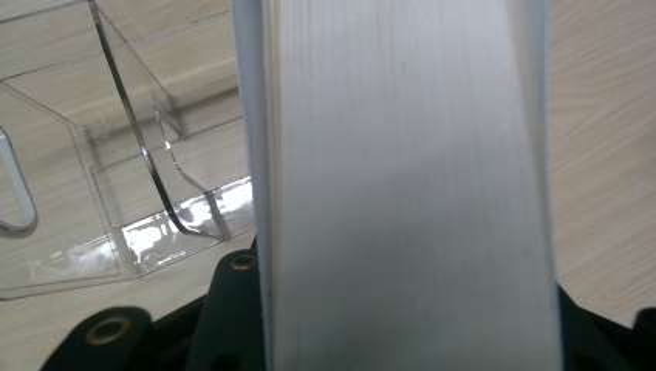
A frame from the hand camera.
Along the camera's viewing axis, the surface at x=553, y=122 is thirty-five centimetres out.
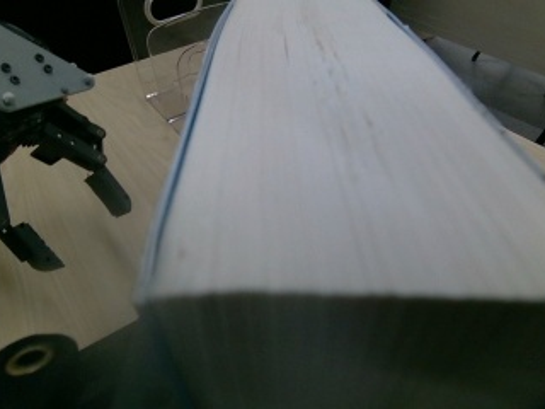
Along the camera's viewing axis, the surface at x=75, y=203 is forty centimetres out.
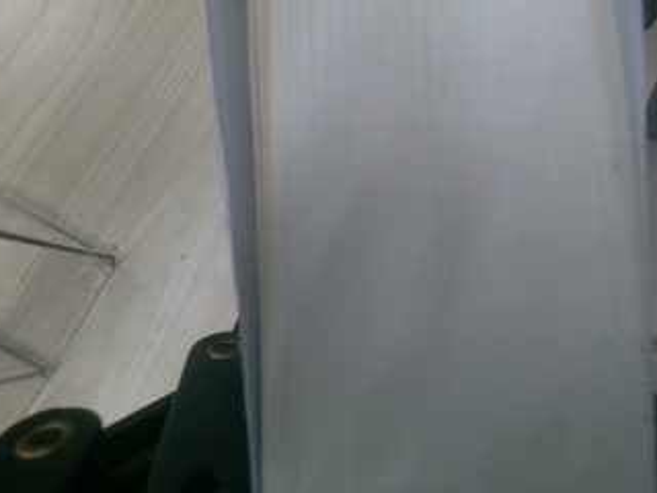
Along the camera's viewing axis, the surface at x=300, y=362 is six centimetres out.
